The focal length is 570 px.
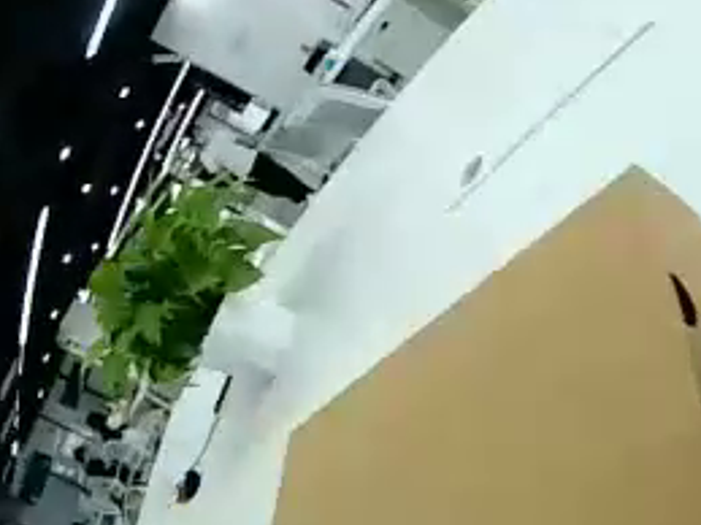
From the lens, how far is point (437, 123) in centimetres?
81.6

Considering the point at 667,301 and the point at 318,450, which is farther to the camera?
the point at 318,450

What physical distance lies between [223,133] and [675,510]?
6.183m

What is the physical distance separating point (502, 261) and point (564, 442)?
11.76 inches

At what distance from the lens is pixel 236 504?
740mm

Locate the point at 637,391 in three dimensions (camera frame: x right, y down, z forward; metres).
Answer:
(0.083, 0.035, 0.147)

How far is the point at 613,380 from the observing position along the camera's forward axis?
0.159 metres

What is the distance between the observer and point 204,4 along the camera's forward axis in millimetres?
5064

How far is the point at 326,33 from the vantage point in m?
5.262

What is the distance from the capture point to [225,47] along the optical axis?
5306 mm

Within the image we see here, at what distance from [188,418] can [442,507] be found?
1.395m

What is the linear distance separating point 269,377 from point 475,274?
512 mm

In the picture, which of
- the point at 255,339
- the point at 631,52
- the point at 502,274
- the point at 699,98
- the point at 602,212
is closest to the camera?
the point at 602,212

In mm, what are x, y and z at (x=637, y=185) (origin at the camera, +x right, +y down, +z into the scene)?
(108, -33, 198)

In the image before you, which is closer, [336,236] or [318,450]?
[318,450]

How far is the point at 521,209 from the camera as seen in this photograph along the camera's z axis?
467 millimetres

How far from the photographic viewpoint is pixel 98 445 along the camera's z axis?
5455 millimetres

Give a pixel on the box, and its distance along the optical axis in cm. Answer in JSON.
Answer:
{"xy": [542, 437], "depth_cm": 17.3}
